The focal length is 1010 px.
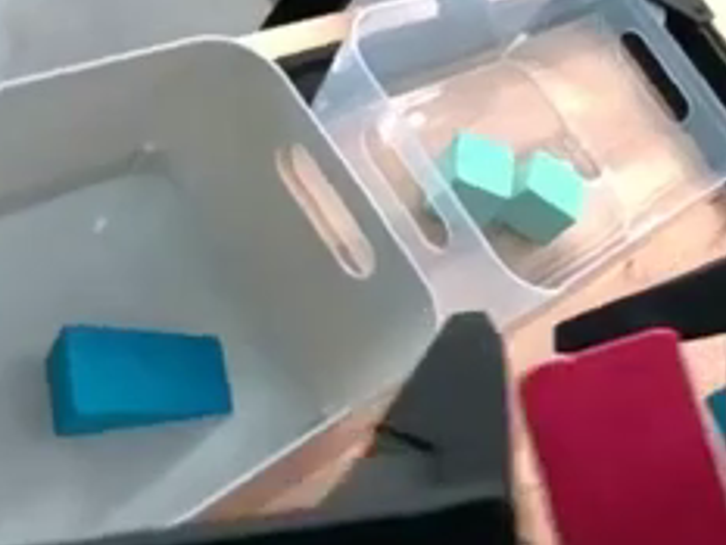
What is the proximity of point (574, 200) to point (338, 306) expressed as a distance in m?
0.156

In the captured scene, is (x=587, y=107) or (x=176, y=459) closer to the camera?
(x=176, y=459)

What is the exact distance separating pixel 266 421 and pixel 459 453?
0.331 m

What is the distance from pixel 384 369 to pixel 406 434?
29.3 cm

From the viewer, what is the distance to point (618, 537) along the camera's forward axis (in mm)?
88

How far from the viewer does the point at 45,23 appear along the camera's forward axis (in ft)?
4.812

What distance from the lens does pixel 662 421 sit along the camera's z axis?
8.7 centimetres

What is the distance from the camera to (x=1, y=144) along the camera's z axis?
0.357 meters

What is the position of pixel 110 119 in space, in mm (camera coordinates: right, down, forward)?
(-86, -55, 385)

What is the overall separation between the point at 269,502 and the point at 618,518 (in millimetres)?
315

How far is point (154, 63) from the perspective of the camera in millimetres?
368

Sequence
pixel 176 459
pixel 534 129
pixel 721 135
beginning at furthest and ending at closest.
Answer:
pixel 534 129, pixel 721 135, pixel 176 459

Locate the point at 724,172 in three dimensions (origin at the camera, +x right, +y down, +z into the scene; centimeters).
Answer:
(18.1, -5.0, 48.4)

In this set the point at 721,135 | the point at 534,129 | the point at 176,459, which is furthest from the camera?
the point at 534,129

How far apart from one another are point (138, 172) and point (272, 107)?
0.066 meters

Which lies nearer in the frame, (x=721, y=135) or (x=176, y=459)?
(x=176, y=459)

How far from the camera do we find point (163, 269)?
1.346ft

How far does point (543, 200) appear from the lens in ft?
1.579

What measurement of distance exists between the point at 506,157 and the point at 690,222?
151 mm

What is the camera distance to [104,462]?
371 millimetres

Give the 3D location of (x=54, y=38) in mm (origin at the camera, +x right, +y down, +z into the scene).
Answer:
(-400, -316, 1463)

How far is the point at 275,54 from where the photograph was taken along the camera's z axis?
1.613 ft
